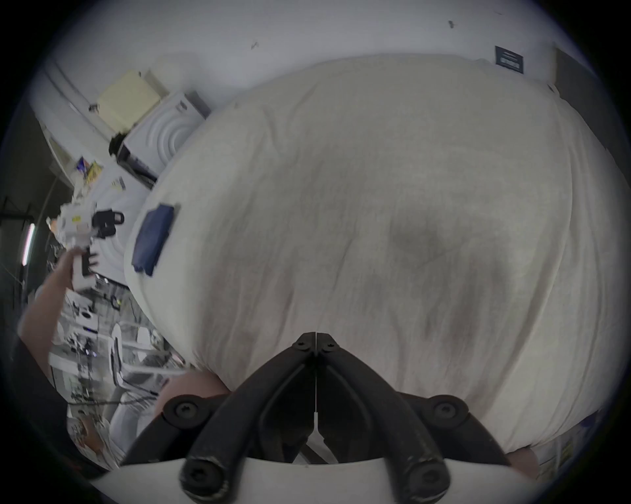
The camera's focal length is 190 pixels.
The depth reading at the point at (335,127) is 28.2 cm.
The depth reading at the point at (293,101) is 42.2 cm.
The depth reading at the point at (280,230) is 23.4 cm.
